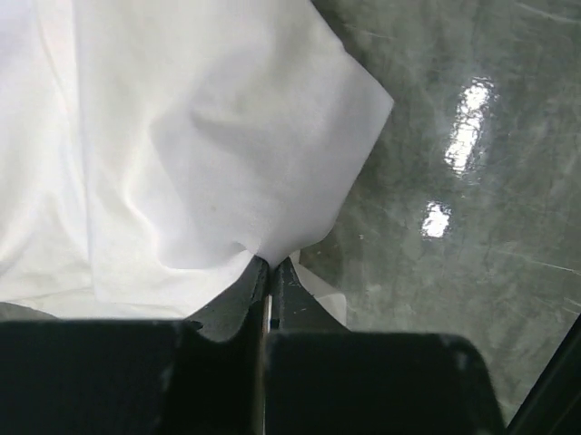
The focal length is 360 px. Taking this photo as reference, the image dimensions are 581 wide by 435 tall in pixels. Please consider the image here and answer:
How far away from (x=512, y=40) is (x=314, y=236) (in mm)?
119

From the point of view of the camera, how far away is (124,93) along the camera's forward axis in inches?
7.16

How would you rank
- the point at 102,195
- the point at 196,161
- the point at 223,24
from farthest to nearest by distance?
the point at 102,195 → the point at 196,161 → the point at 223,24

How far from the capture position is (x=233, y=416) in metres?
0.06

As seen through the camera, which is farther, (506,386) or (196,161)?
(506,386)

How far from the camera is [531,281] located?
18.0 cm

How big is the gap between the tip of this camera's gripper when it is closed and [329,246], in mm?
60

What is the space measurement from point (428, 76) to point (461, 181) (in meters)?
0.05

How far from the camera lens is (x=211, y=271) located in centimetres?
21.5

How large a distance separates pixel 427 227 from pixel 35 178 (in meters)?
0.24

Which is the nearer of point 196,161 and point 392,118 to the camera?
point 392,118

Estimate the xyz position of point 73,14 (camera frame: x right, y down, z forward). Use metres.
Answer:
(-0.104, -0.099, 0.170)

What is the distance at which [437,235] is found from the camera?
0.599 ft

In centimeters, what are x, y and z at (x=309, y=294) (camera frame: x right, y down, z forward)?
(0.6, 2.1, 9.8)

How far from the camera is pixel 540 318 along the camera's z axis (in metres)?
0.19

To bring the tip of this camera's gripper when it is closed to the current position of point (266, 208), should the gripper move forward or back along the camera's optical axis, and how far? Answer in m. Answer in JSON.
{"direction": "forward", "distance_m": 0.035}

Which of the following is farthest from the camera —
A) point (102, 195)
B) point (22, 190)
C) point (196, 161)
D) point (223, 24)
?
point (22, 190)

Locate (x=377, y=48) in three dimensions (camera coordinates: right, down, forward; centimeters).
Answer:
(3.8, -7.4, 15.3)

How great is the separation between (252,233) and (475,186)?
11.3cm

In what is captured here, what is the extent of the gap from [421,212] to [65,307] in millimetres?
264

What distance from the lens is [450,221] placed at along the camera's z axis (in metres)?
0.18

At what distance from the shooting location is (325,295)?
0.21 metres

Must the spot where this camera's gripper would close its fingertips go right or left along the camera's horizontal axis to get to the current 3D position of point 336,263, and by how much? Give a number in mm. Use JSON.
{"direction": "right", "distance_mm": 33}

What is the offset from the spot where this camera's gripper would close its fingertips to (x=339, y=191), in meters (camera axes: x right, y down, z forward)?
(0.031, -0.032, 0.030)

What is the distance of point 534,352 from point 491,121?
135 millimetres

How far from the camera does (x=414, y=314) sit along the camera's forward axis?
0.21m

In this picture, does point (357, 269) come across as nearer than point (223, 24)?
No
